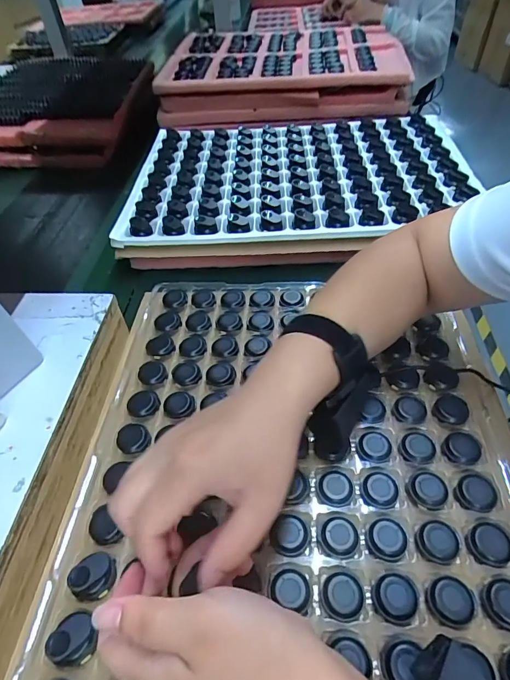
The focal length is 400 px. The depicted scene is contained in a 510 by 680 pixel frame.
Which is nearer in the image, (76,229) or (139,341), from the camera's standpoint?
(139,341)

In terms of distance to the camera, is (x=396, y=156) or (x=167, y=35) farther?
(x=167, y=35)

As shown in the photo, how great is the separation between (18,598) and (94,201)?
664 millimetres

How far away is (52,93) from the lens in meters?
0.948

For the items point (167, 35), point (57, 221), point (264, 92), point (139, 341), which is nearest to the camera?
point (139, 341)

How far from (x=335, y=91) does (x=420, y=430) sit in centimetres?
64.1

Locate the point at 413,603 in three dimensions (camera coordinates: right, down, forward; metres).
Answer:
(0.107, 0.177, 0.267)

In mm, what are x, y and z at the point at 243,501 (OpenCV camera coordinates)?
(-7, 92, 227)

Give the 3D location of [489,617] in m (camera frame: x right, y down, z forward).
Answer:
(0.157, 0.185, 0.265)

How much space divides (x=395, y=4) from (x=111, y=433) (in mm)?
1356

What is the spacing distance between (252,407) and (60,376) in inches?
8.03

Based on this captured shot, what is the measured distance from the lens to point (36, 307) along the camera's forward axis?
421 mm

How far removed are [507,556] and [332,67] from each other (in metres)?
0.783

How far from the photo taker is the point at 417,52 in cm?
115.4

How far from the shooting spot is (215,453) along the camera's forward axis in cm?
22.6

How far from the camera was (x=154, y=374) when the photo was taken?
41.1cm

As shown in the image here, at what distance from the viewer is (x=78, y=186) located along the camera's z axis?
82.5cm

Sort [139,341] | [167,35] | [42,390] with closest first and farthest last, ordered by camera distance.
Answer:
[42,390] → [139,341] → [167,35]

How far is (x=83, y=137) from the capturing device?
763 mm

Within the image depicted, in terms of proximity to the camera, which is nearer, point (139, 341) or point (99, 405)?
point (99, 405)

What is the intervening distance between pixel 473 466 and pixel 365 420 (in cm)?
9.2

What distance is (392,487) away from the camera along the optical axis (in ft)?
1.053

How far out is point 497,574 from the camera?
0.909 ft
